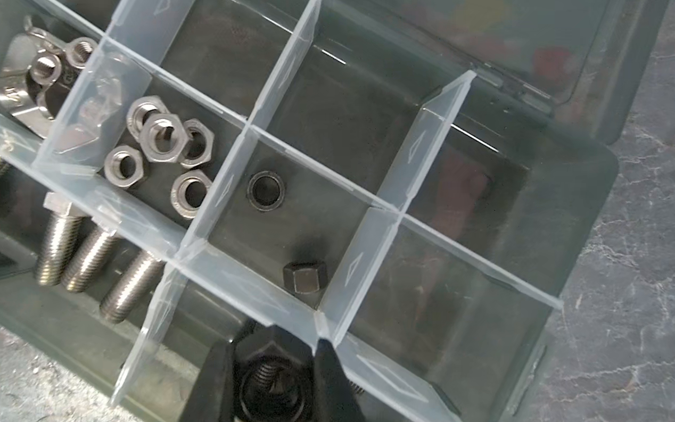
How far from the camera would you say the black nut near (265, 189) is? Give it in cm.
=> Around 19.7 cm.
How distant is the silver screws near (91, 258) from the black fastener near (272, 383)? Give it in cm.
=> Around 14.1 cm.
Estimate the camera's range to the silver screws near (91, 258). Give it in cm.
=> Around 17.3 cm.
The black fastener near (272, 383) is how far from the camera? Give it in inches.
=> Around 3.6 in.
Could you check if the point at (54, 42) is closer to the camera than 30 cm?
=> Yes.
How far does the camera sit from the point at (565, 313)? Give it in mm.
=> Around 231 mm.
